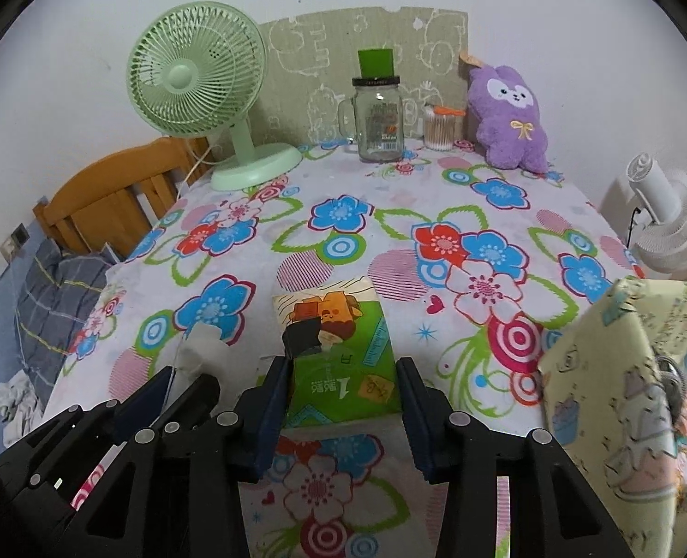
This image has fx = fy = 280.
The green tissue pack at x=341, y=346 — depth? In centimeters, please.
11.6
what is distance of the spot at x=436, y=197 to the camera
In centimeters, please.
33.3
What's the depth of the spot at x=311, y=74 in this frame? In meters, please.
0.440
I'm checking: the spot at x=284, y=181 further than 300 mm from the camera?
Yes
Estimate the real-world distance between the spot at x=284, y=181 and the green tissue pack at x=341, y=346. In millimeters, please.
364
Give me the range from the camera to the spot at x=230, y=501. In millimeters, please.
45
